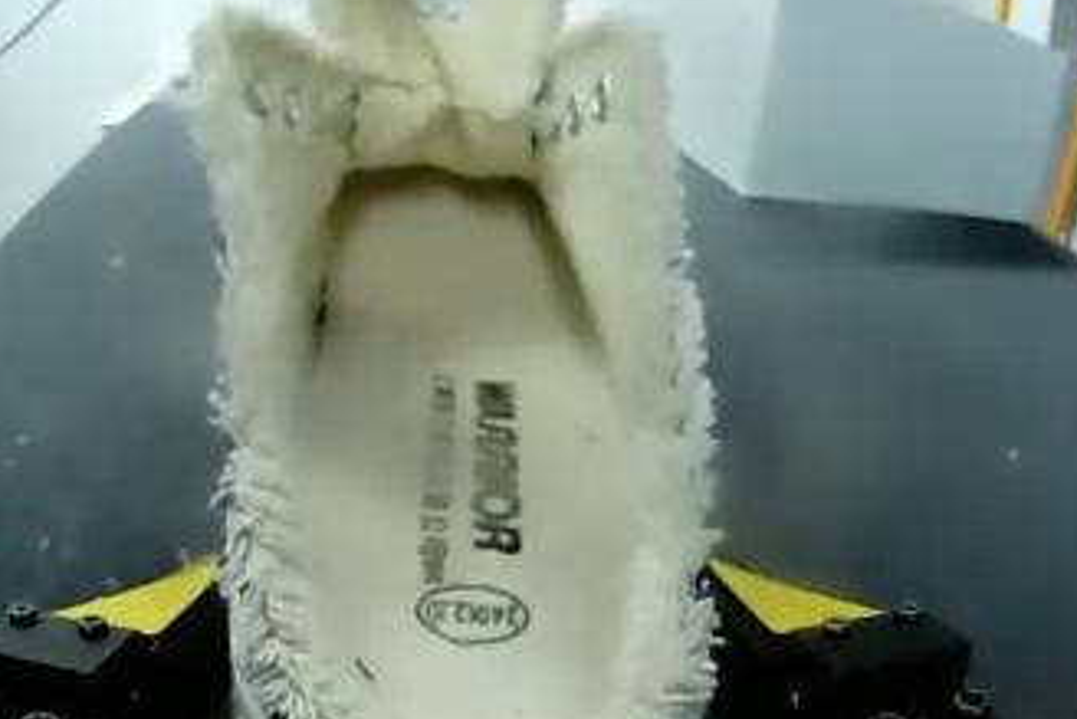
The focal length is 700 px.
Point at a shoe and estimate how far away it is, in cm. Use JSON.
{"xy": [655, 405], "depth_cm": 10.1}
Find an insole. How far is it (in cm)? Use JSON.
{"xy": [477, 444], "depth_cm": 13.7}
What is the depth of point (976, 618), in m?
0.120
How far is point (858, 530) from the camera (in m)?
0.149
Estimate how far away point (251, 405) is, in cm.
9.5
